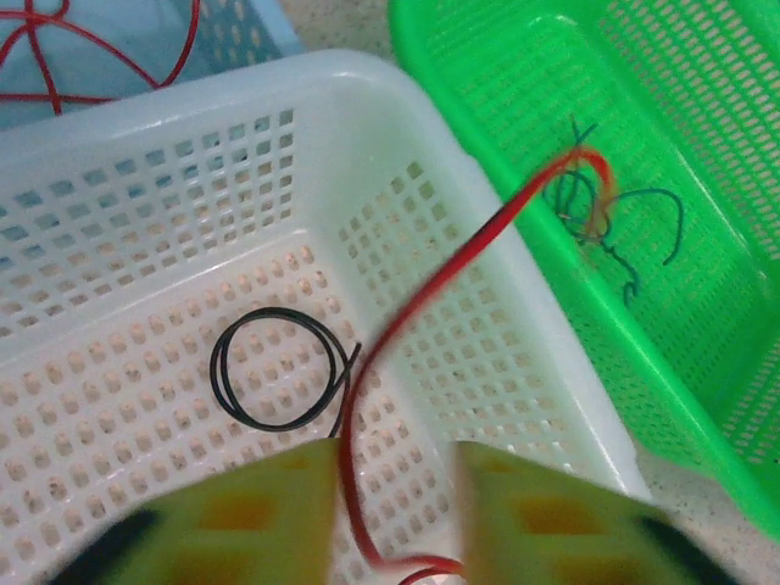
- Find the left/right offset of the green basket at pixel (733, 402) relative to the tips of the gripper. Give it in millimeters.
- right 240 mm
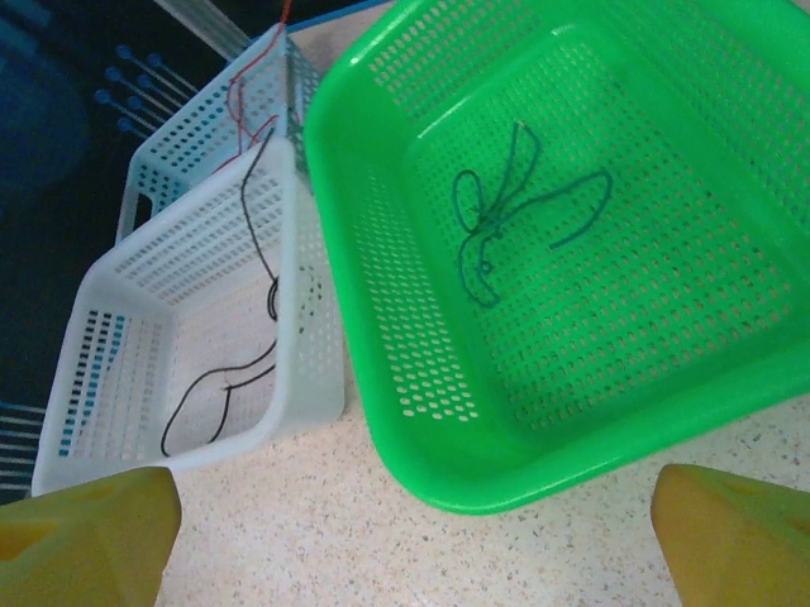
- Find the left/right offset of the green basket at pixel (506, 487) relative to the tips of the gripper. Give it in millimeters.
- right 42 mm
